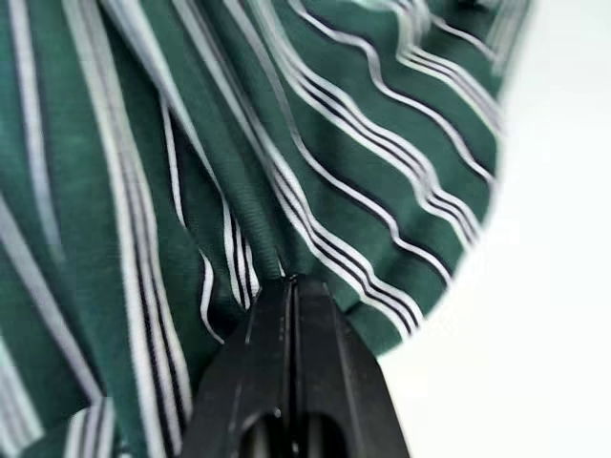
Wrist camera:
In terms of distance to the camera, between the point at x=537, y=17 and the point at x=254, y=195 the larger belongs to the point at x=537, y=17.
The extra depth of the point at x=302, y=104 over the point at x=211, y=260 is 2.3 centimeters.
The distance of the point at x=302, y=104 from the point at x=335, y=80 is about 1.9 centimeters.
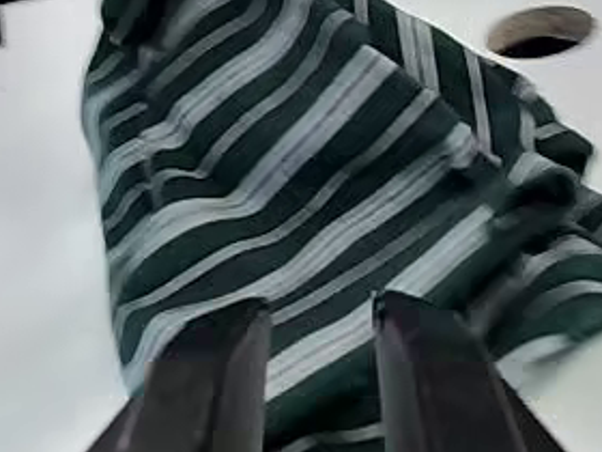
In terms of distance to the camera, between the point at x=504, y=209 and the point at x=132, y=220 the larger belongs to the point at x=132, y=220.
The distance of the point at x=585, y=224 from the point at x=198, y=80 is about 17.3 centimeters.
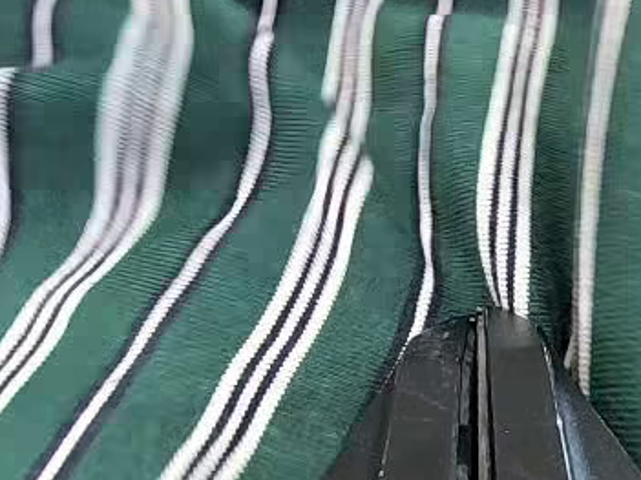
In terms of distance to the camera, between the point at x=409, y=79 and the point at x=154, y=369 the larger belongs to the point at x=409, y=79.
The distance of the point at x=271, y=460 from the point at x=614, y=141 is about 7.7 centimeters.
